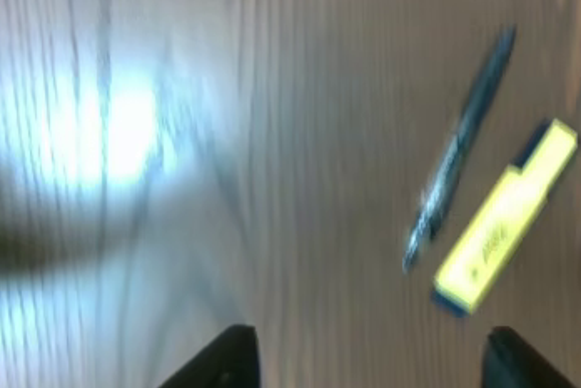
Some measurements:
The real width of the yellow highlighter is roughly 0.028 m.
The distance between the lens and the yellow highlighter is 0.291 m.
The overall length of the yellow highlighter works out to 0.115 m.
